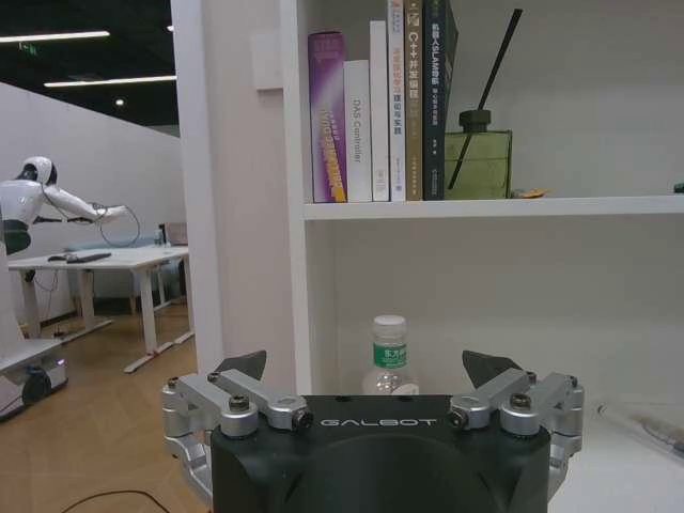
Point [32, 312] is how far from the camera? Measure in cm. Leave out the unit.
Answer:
309.0
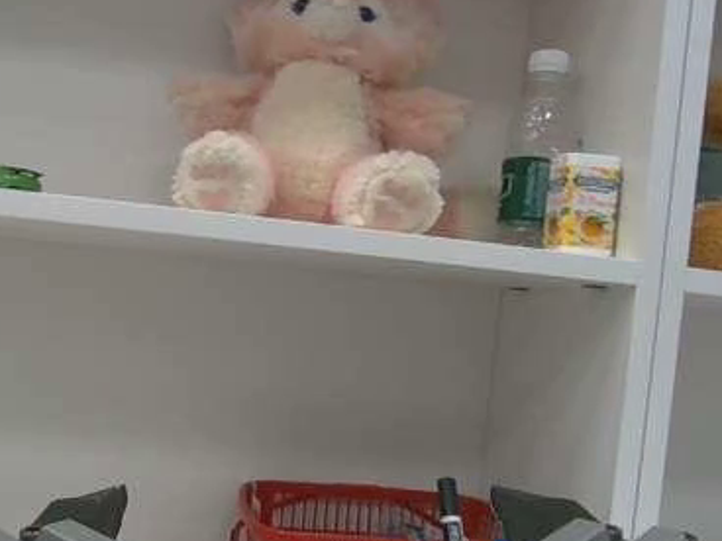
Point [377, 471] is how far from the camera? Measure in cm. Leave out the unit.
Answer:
76.9
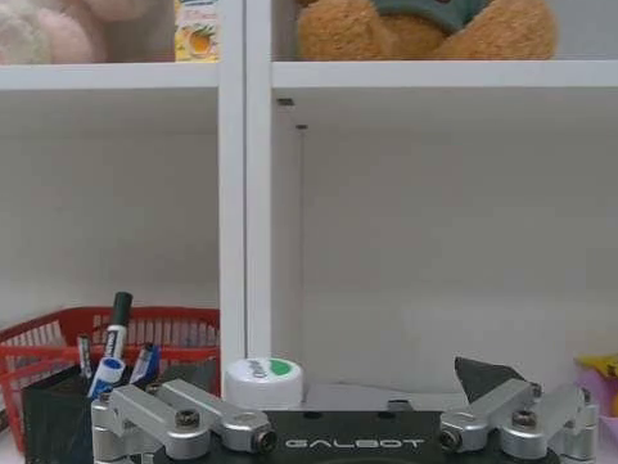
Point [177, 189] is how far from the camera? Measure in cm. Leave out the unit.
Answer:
61.0
